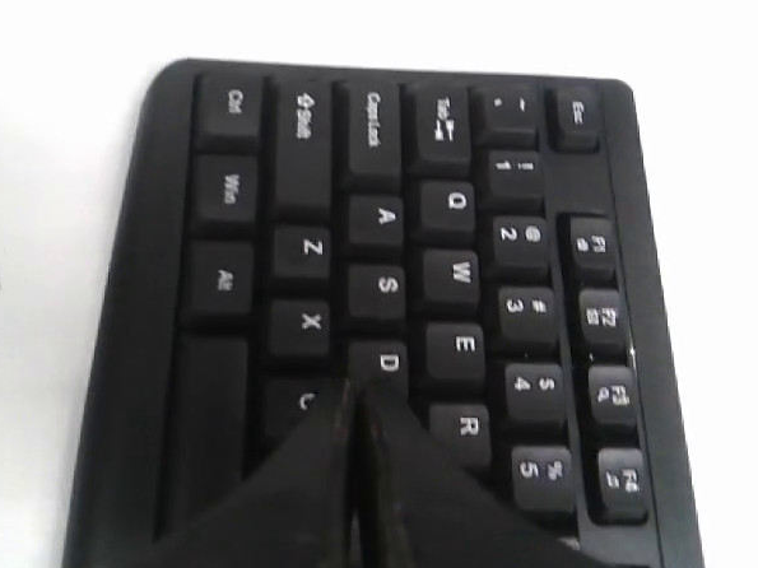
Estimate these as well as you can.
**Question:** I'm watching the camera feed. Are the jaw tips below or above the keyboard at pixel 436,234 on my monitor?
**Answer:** Below

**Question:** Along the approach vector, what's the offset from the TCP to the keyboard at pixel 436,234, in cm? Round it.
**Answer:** About 5 cm

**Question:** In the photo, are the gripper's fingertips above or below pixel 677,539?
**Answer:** Above

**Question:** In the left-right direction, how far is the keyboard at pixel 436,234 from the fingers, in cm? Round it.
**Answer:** Right: 2 cm

